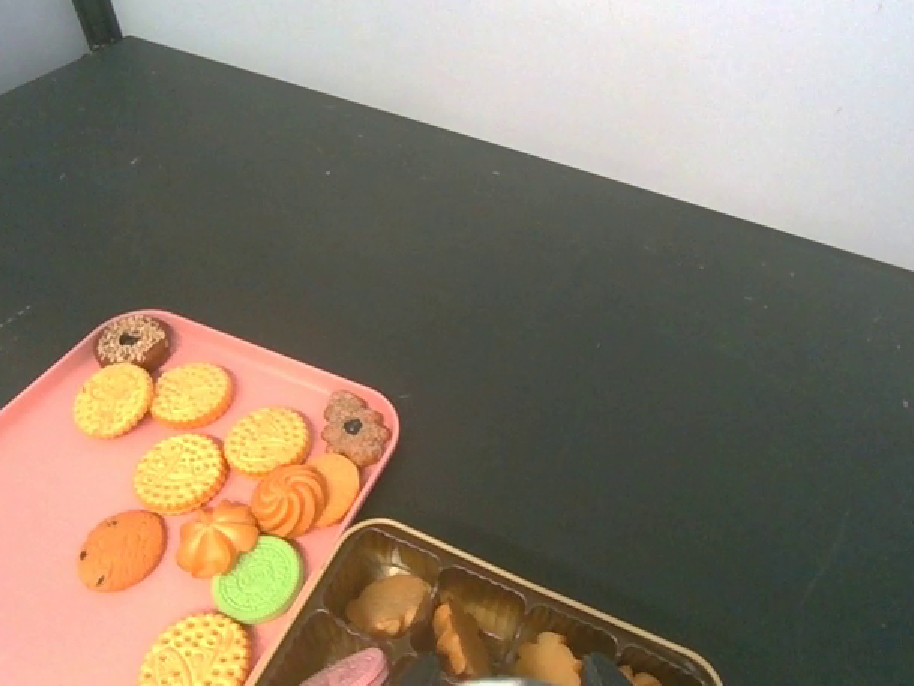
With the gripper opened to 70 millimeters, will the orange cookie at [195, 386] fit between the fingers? yes
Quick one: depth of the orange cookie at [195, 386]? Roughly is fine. Depth: 16 inches.
